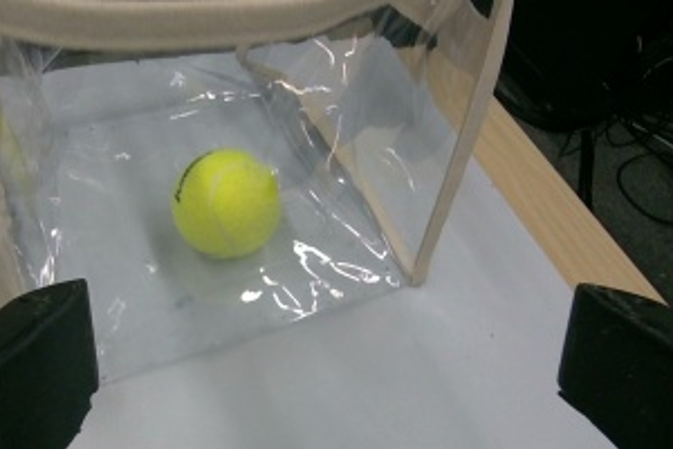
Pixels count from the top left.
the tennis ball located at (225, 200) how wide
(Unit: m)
0.063 meters
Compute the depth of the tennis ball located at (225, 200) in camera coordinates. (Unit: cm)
27.8 centimeters
